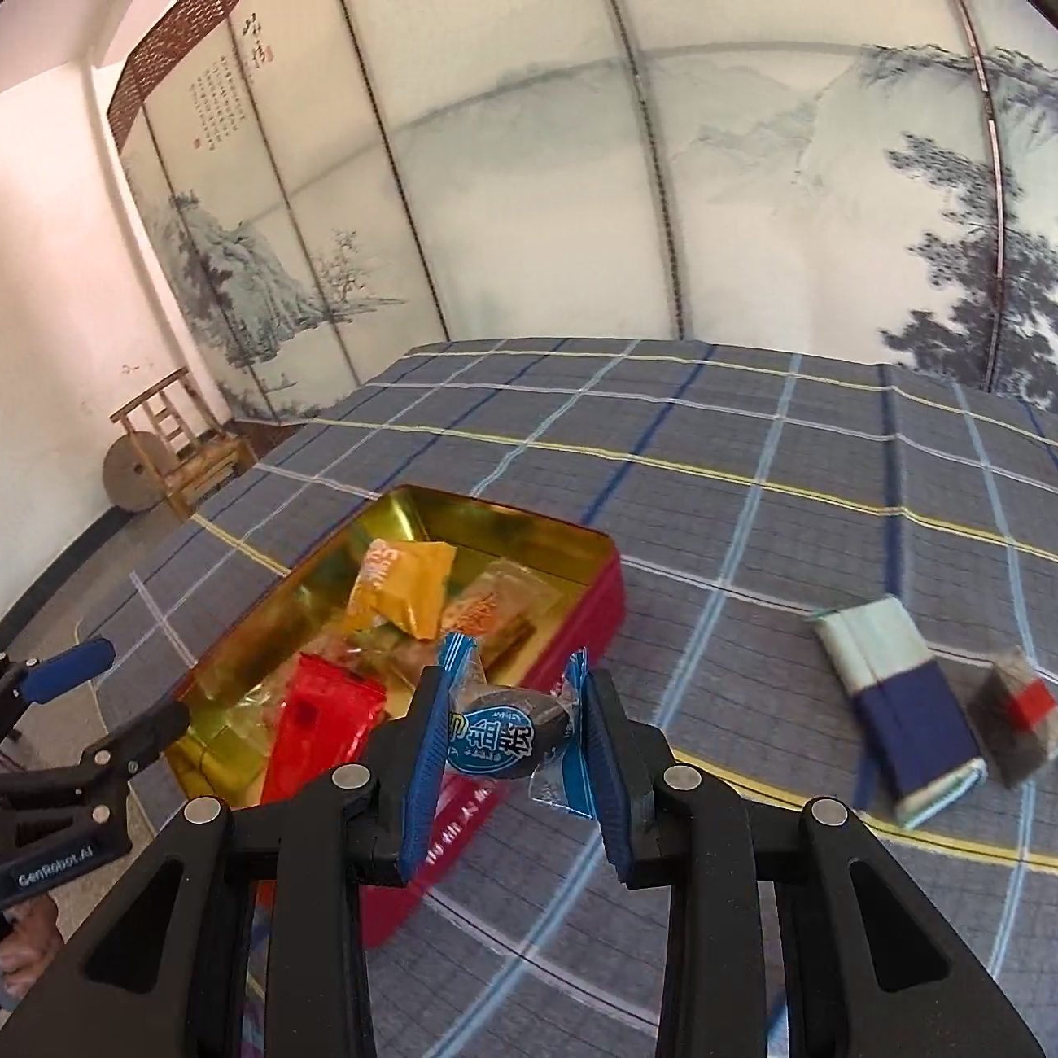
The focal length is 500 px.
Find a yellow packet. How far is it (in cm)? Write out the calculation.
Position in the image: (402, 585)
Opposite edges: (356, 578), (446, 597)
Size in the image = sqrt((446 - 356)**2 + (597 - 578)**2) = 92 px
Physical size ~ 5.2 cm
Distance from the camera = focal length * physical size / size in the image = 500 * 5.2 / 92 = 28.3 cm
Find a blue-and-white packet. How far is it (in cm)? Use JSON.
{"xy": [911, 701], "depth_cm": 17.0}
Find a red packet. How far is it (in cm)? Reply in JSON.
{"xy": [316, 717], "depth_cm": 21.4}
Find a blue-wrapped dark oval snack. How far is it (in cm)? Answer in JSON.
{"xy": [504, 733], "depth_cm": 10.7}
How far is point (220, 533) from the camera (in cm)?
47.7
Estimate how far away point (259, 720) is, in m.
0.255
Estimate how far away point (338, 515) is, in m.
0.434
